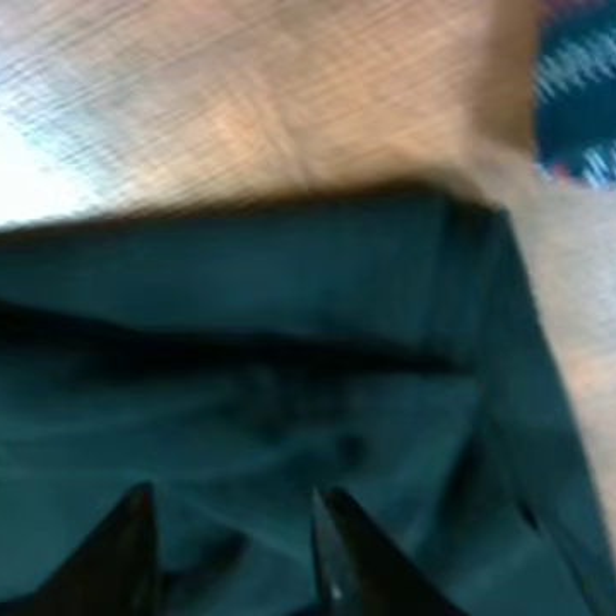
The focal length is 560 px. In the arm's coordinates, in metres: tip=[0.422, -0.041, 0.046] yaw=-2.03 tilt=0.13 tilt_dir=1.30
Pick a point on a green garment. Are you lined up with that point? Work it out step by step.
Green garment: at (247, 356)
Going straight down, the gripper lands at: (276, 354)
Error right in the picture ≈ -0.007 m
Error up in the picture ≈ -0.001 m
Picture right, in the arm's axes = (cos(yaw), sin(yaw)) = (cos(-2.03), sin(-2.03)) = (-0.443, -0.896)
Picture up, in the arm's axes = (-sin(yaw), cos(yaw)) = (0.896, -0.443)
Move = error right × picture right + error up × picture up = -0.007 × (-0.443, -0.896) + (-0.001) × (0.896, -0.443) = (0.002, 0.007) m
Target = tip + move = (0.422, -0.041) + (0.002, 0.007) = (0.424, -0.034) m
Length of the move = √(0.002² + 0.007²) = 0.007 m
Lined up (within 0.02 m)? 0.007 < 0.02, so yes
